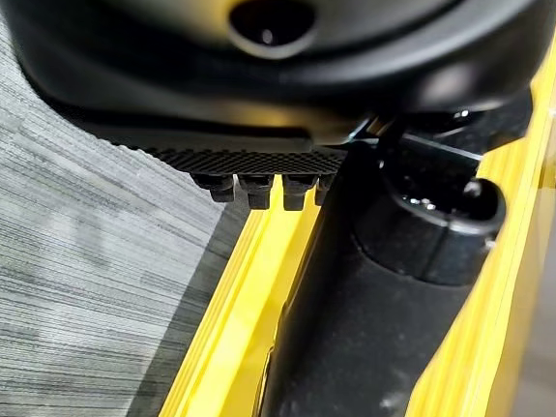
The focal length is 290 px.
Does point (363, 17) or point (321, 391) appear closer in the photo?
point (363, 17)

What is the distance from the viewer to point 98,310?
1.792 feet

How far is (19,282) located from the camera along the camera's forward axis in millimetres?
474

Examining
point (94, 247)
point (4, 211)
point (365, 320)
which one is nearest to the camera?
point (365, 320)

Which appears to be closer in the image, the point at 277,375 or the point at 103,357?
the point at 277,375

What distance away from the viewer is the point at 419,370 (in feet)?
0.22

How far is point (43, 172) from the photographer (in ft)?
1.61

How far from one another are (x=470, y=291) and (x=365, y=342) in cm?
2.5

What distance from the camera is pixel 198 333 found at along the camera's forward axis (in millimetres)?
534

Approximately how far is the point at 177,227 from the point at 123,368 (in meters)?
0.30

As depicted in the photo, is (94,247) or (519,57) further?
(94,247)

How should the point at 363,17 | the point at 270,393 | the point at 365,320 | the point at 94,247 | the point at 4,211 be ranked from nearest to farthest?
the point at 363,17 → the point at 365,320 → the point at 270,393 → the point at 4,211 → the point at 94,247

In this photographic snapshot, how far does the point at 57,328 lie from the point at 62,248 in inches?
5.57

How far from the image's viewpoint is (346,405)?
73mm

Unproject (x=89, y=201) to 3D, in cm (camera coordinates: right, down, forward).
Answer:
(-33.3, -1.1, 53.0)

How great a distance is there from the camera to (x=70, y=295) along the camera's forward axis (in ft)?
1.70

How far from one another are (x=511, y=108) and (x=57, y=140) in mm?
613

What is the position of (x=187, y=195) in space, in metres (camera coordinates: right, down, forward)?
(-0.196, -0.026, 0.640)

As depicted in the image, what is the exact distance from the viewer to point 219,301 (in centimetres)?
53.9

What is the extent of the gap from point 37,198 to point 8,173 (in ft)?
0.17

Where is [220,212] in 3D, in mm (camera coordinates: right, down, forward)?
(-135, 10, 697)

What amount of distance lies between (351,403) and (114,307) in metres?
0.61

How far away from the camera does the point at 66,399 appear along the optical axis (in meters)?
0.52
